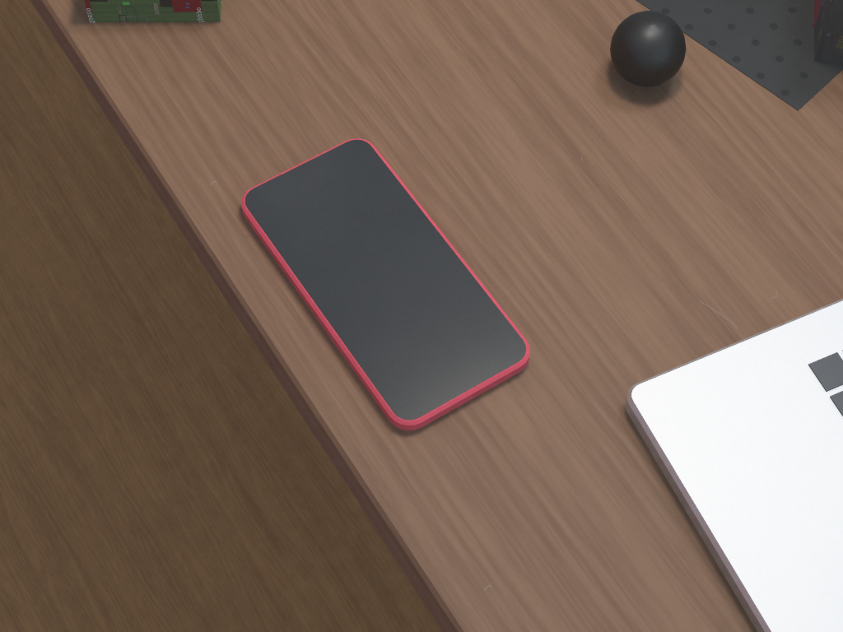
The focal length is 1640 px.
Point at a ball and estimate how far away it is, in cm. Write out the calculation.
Location: (648, 48)
Edge pixels: (610, 48), (686, 48)
Size in pixels = 686 - 610 = 76 px
True size: about 3.9 cm
Depth = focal length * true size / size in pixels = 1640 * 3.9 / 76 = 84.2 cm
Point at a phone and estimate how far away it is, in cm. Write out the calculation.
Location: (385, 283)
Edge pixels: (322, 324), (445, 237)
Size in pixels = sqrt((445 - 322)^2 + (324 - 237)^2) = 151 px
True size: about 7.8 cm
Depth = focal length * true size / size in pixels = 1640 * 7.8 / 151 = 84.7 cm
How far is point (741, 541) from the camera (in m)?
0.728
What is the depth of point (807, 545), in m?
0.727
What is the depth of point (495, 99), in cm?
87.5
